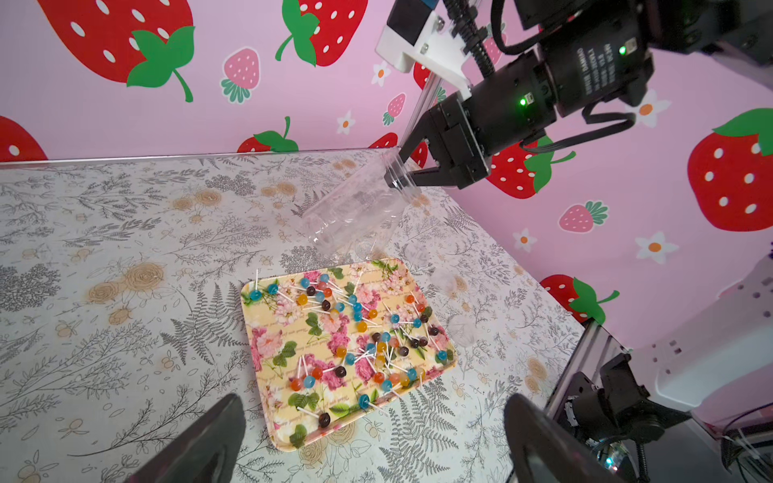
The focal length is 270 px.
**how far from the candies are the gripper tips right now
(in metres) Roughly is fine.**
about 0.32 m

**sideways offset the floral tray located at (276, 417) vs gripper
(in metres) Roughly is fine.**
0.11 m to the left

**fingertips to the floral tray, forward component along the gripper's pointing direction only in metres? Roughly is fine.**
about 0.13 m

**Does the hand have to go higher or lower in its camera image to point at the floral tray?**
down

